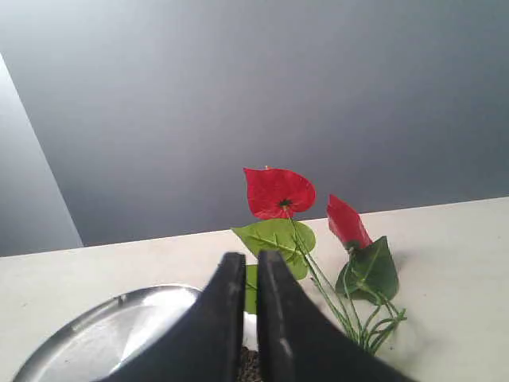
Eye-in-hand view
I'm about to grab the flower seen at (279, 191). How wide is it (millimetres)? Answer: 94 mm.
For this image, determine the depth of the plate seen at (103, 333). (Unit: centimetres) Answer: 54.2 cm.
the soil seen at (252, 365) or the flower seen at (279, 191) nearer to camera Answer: The soil.
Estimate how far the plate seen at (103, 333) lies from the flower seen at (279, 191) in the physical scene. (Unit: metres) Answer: 0.310 m.
